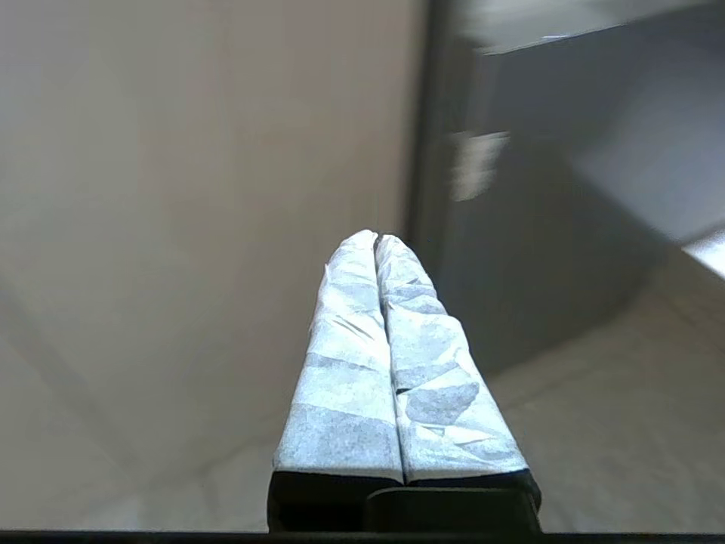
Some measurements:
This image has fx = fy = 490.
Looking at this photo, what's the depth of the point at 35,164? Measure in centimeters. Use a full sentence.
The range from the camera to the point at 35,164 is 44.8 cm.
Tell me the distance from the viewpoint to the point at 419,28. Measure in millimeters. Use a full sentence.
The distance from the camera to the point at 419,28 is 567 mm.
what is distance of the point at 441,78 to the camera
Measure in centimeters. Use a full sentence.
The distance between the lens and the point at 441,78 is 59.4 cm.
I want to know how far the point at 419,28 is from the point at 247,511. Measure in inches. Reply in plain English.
Straight-line distance, the point at 419,28 to the point at 247,511: 35.1 in.
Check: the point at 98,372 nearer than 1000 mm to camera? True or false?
True
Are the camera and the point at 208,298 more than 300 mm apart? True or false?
True
